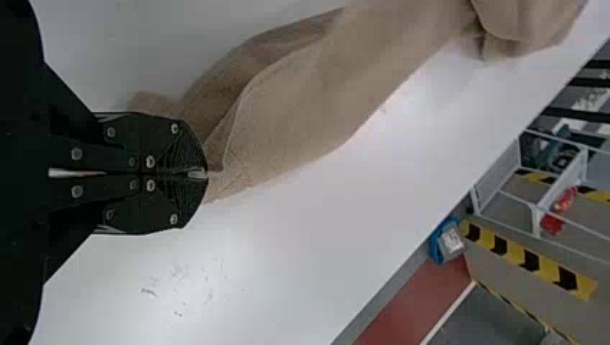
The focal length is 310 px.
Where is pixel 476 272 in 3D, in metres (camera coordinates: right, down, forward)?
(1.372, 0.832, 2.546)

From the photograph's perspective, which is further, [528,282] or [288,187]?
[528,282]

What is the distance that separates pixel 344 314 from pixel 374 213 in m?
0.182

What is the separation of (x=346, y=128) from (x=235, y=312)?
10.56 inches

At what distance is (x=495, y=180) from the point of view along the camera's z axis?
7.363ft

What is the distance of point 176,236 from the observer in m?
0.320

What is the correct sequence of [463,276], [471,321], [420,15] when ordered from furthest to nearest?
1. [471,321]
2. [463,276]
3. [420,15]

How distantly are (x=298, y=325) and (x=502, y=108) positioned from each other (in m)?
0.530

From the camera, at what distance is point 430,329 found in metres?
2.633

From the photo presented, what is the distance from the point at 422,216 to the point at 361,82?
0.964 feet

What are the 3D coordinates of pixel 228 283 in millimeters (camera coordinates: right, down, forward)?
(-98, 135, 374)

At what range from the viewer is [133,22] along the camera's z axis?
260 millimetres

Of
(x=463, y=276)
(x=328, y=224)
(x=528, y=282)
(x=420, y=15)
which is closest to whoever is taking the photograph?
(x=420, y=15)

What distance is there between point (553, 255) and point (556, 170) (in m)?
0.741

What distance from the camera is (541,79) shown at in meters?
0.629

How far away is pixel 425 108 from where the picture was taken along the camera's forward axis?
0.465 metres

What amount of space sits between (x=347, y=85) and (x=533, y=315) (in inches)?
110.75

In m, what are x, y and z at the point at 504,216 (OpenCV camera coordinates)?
(1.365, 0.317, 2.176)

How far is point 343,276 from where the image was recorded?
1.593 feet

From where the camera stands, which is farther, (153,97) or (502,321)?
(502,321)

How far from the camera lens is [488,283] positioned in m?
2.532

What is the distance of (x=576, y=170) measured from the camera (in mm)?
1887

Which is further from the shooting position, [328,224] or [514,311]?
[514,311]
